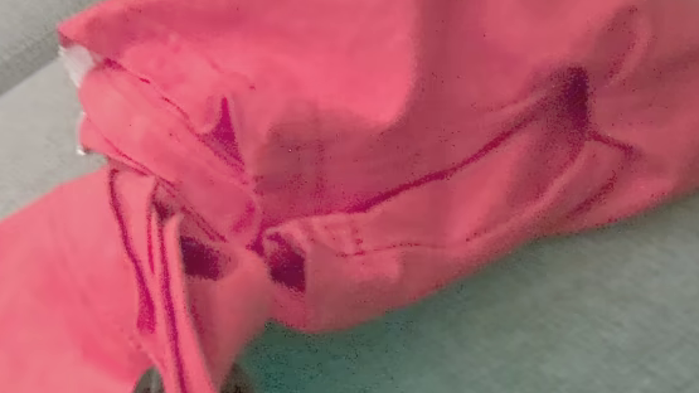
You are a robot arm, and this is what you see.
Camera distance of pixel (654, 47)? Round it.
I'd estimate 15 centimetres.

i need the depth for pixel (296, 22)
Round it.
That's 16 centimetres.

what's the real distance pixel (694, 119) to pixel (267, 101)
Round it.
I'd say 9 centimetres.

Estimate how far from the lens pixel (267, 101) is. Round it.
Pixel (267, 101) sits about 14 centimetres away.

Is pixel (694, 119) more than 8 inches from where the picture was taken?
No

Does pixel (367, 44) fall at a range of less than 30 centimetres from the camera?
Yes

